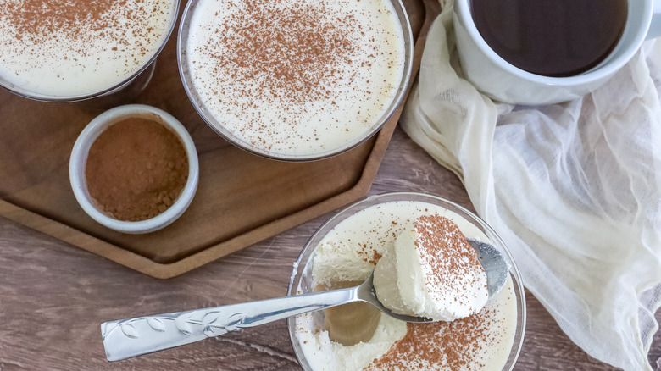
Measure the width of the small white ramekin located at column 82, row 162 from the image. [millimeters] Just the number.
56
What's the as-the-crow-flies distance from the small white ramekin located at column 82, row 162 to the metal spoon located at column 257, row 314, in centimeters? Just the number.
10.7
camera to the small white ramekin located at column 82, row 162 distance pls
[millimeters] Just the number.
399
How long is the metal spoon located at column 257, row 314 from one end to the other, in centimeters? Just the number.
16.4
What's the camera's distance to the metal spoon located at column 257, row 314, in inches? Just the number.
14.3
